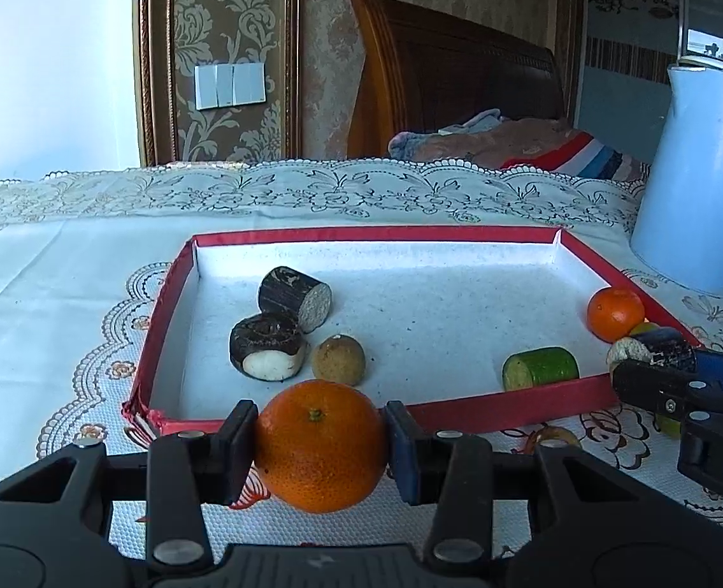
the surface at column 565, row 275 vs the surface at column 609, row 235, which is further away
The surface at column 609, row 235.

closer to camera: the surface at column 178, row 224 or the surface at column 240, row 103?
The surface at column 178, row 224.

Does the camera see the surface at column 546, row 83 at a greater distance than the surface at column 496, row 307? Write 1 for yes and 0 for no.
1

